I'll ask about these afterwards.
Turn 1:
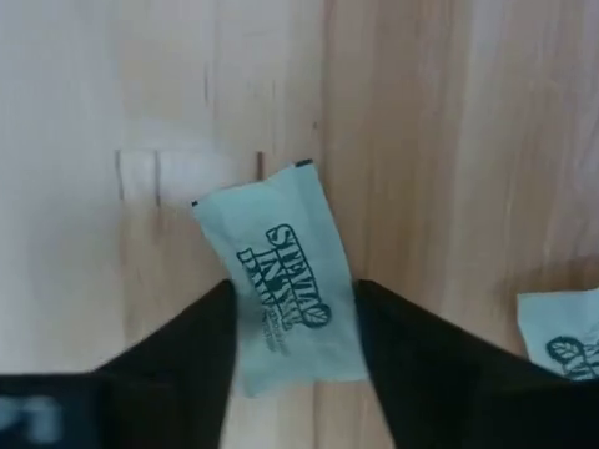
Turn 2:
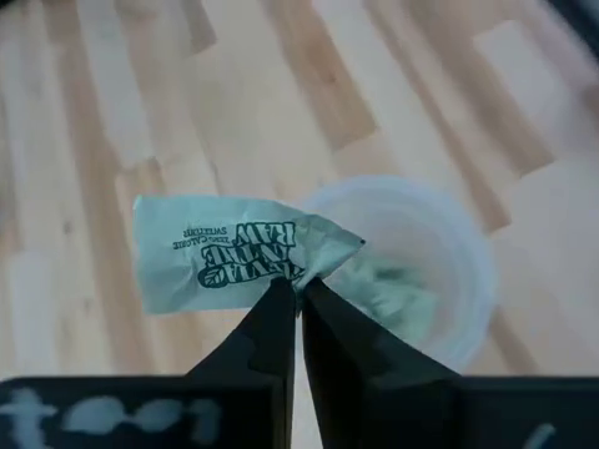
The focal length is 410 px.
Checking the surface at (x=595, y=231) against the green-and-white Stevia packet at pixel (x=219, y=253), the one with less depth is the green-and-white Stevia packet at pixel (x=219, y=253).
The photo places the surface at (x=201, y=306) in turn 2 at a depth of 105 millimeters.
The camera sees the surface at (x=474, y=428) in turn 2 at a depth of 39 millimeters.
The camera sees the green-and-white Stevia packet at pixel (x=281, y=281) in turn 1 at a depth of 94 millimeters.
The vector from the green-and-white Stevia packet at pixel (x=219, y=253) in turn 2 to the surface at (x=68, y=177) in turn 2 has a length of 329 millimeters.
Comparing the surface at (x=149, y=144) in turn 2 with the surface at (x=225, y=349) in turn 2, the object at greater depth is the surface at (x=149, y=144) in turn 2.
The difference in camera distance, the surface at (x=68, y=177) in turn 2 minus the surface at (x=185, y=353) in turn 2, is 70 millimeters.
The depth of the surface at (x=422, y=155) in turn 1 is 92 millimeters.
